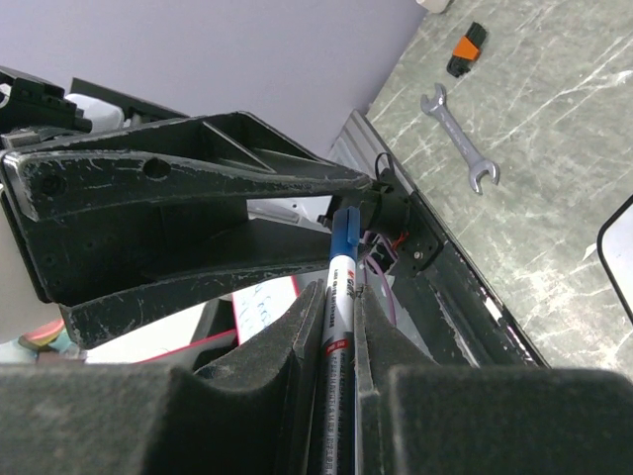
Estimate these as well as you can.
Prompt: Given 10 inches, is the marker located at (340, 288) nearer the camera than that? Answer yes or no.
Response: yes

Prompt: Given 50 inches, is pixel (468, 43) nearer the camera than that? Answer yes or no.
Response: yes

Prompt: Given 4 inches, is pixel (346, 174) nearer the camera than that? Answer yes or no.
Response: no

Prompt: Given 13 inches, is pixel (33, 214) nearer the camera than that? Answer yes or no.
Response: yes

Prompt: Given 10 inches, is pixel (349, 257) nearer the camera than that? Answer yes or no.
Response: yes

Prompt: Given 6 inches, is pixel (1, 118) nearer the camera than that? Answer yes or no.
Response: no

